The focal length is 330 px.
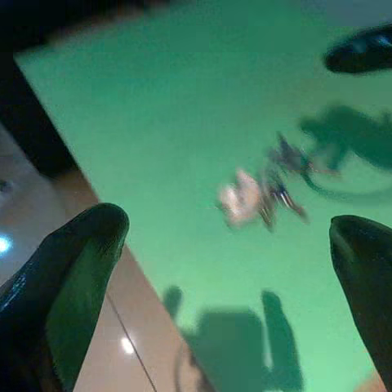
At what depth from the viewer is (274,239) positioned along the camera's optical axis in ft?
0.943

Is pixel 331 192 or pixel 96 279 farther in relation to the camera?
pixel 331 192

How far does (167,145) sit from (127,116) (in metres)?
0.081

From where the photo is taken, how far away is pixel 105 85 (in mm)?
466

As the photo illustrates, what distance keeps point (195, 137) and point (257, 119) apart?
0.075 metres

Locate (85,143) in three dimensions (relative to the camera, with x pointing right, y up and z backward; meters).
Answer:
(-0.131, 0.062, -0.394)

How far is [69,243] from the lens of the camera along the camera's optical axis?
7.5cm

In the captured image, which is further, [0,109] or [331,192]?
[0,109]

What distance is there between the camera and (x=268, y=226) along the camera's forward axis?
0.295m

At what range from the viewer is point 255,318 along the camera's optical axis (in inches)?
9.89

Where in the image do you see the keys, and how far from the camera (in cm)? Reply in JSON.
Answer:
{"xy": [265, 192], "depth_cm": 31.0}

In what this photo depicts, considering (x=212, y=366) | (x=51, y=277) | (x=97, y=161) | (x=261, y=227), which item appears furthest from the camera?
(x=97, y=161)

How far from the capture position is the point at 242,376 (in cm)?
22.8

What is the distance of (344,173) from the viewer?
1.054 ft

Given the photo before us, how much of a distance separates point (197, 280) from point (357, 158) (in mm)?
200

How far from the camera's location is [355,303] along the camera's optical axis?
0.088m

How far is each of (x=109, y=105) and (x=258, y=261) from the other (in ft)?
0.938

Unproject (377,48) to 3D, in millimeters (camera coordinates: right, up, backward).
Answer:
(128, 104, -233)
